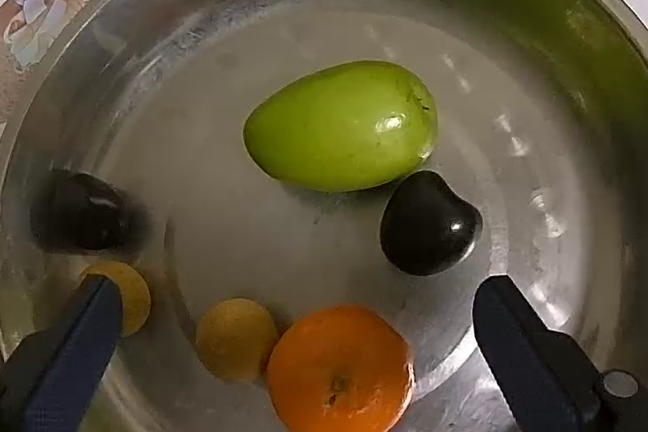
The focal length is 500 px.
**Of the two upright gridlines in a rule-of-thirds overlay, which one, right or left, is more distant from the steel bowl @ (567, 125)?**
left

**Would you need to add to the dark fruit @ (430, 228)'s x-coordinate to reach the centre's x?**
no

